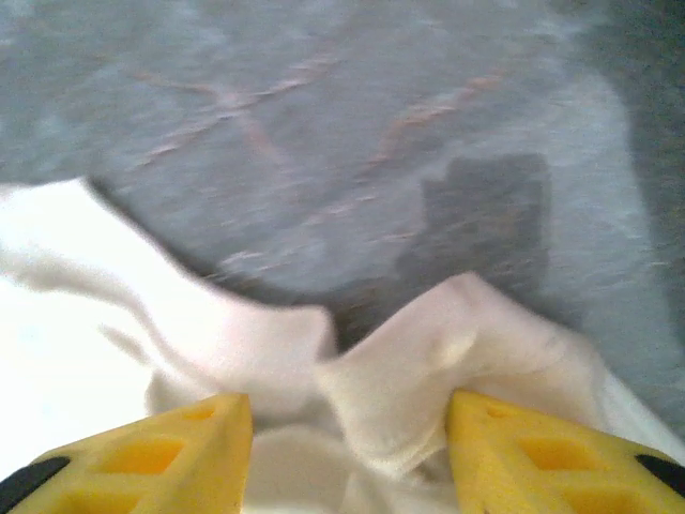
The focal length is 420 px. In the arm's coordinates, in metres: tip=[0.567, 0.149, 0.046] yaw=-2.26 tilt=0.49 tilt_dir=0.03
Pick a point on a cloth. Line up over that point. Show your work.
Cloth: at (428, 343)
Spot straight below the gripper: (354, 403)
Offset right in the picture ≈ 0.016 m
Offset up in the picture ≈ 0.015 m
Picture right, in the arm's axes = (cos(yaw), sin(yaw)) = (cos(-2.26), sin(-2.26)) = (-0.636, -0.772)
Picture up, in the arm's axes = (-sin(yaw), cos(yaw)) = (0.772, -0.636)
Move = offset right * picture right + offset up * picture up = 0.016 * (-0.636, -0.772) + 0.015 * (0.772, -0.636) = (0.001, -0.022) m
New position = tip + move = (0.567, 0.149) + (0.001, -0.022) = (0.568, 0.127) m
Length of the move = sqrt(0.001^2 + (-0.022)^2) = 0.022 m
Already lined up (within 0.02 m)? 0.022 >= 0.02, so no
